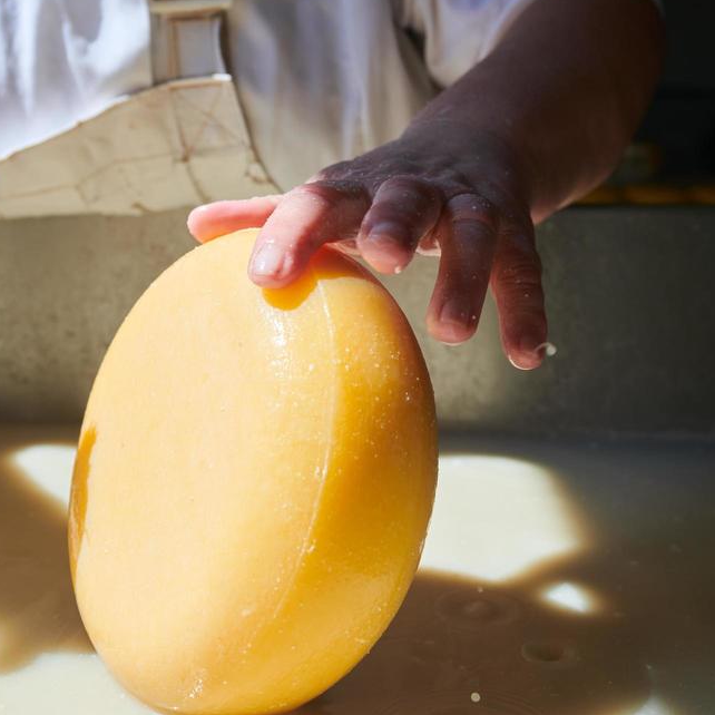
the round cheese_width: 22.7 centimeters
